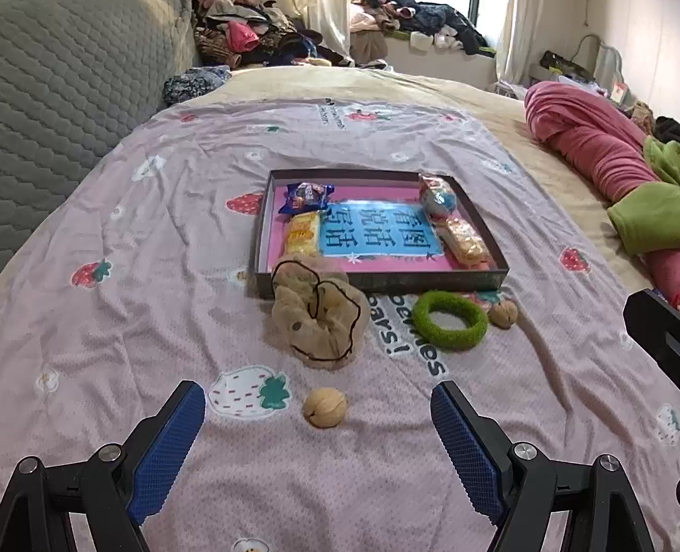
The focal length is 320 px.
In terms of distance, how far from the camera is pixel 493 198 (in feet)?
1.761

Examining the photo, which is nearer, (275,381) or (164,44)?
(275,381)

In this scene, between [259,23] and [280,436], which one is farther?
[259,23]

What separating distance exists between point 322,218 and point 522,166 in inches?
20.39

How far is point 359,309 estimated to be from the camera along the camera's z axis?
0.295 meters

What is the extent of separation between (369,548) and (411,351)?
18.7 centimetres

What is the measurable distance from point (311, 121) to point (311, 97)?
19.7 cm

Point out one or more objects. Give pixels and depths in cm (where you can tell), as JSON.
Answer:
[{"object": "grey quilted headboard", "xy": [11, 121]}, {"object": "dark shallow tray", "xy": [379, 281], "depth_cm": 35.2}, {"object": "beige scrunchie", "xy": [318, 320], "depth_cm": 30.9}, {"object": "walnut", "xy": [325, 407], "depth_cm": 24.1}, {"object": "green fuzzy ring", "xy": [452, 320]}]

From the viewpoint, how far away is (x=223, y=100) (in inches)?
36.29

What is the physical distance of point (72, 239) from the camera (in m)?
0.371

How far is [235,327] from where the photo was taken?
31.0 cm

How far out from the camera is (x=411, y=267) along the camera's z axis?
392 mm

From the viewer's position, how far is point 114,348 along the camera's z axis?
27.1 centimetres

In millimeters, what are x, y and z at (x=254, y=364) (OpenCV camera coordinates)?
(-78, 81, 283)

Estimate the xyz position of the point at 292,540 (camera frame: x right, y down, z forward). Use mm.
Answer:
(-31, 187, 172)

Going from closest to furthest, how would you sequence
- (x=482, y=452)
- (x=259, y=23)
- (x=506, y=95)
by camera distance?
(x=482, y=452)
(x=259, y=23)
(x=506, y=95)

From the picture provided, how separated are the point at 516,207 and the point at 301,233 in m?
0.401

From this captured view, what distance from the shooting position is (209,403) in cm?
24.5
